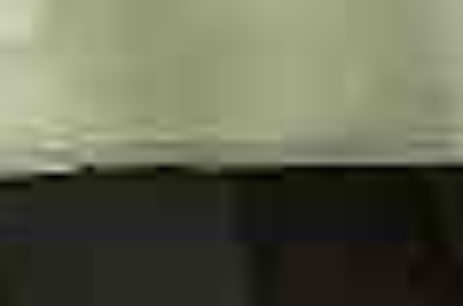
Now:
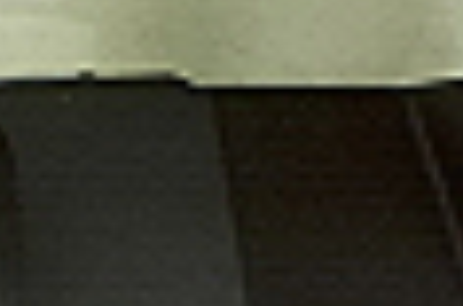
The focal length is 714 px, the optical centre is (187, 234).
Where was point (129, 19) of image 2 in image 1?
[115, 77]
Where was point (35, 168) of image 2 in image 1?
[21, 284]
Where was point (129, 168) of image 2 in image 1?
[136, 280]
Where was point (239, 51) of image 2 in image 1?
[234, 110]
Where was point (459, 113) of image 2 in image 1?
out of view
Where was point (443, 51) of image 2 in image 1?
[446, 108]
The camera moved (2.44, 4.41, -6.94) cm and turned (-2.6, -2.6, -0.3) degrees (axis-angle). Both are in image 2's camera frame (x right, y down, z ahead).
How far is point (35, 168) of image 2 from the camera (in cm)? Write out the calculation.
In image 1: (21, 284)
Lens distortion: small
With the camera's turn undone = (21, 284) rotated by (2.6, 2.6, 0.3) degrees = (55, 250)
Shift in y = 250 - 168 = 82 px
Pixels from centre = 250 - 234 = 16 px
Depth = (focal length * move down - pixels from centre * move ahead) / shift = (714 * 4.41 - 16 * (-6.94)) / 82 = (3148.74 - (-111.04)) / 82 = 3259.78 / 82 = 39.8 cm
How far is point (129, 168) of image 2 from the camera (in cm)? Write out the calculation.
In image 1: (136, 280)
Lens distortion: small
With the camera's turn undone = (136, 280) rotated by (2.6, 2.6, 0.3) degrees = (168, 247)
Shift in y = 247 - 168 = 79 px
Pixels from centre = 247 - 234 = 13 px
Depth = (focal length * move down - pixels from centre * move ahead) / shift = (714 * 4.41 - 13 * (-6.94)) / 79 = (3148.74 - (-90.22)) / 79 = 3238.96 / 79 = 41.0 cm
